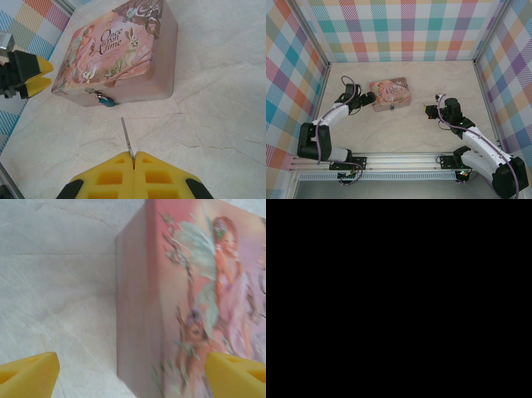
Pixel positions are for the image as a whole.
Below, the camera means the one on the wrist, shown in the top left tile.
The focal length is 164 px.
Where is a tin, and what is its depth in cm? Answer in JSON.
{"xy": [125, 46], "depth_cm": 25.8}
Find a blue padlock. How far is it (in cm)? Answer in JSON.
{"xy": [107, 101], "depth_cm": 30.9}
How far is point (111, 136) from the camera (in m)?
0.316
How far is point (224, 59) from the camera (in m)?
0.246
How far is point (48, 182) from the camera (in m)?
0.372
